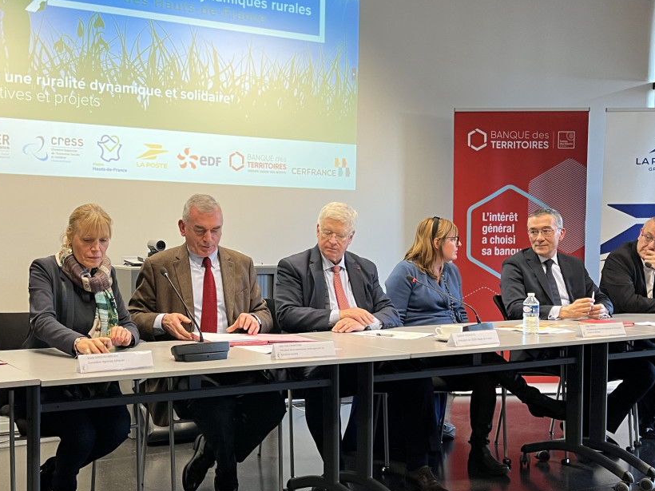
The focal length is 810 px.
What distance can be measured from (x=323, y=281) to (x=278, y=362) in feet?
3.59

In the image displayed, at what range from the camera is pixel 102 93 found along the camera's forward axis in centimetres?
470

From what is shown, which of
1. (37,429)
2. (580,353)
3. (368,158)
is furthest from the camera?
(368,158)

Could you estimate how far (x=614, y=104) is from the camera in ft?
23.4

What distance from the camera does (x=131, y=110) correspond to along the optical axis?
4.81 meters

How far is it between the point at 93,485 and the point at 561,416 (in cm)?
221

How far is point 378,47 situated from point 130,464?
3.51 m

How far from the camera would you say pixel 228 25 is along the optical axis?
5167 mm

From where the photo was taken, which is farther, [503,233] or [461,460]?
[503,233]

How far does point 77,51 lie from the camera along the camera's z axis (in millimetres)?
4614

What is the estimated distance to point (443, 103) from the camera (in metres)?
6.27

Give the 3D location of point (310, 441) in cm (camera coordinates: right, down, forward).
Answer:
(-9, 105, 433)

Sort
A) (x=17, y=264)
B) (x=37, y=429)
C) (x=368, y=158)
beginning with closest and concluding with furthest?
1. (x=37, y=429)
2. (x=17, y=264)
3. (x=368, y=158)

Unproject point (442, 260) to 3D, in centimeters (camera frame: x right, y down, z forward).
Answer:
(55, 8, 404)

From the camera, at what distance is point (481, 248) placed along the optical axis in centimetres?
614

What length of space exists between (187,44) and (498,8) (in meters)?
2.68

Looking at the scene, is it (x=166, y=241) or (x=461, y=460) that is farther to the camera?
(x=166, y=241)

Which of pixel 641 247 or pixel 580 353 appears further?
pixel 641 247

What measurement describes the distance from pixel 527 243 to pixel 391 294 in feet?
7.75

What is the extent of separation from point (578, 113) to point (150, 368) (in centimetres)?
472

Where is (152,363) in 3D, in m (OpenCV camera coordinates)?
(-0.53, 0.36, 2.41)

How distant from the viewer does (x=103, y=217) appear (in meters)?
2.79

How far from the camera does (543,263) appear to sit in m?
4.33
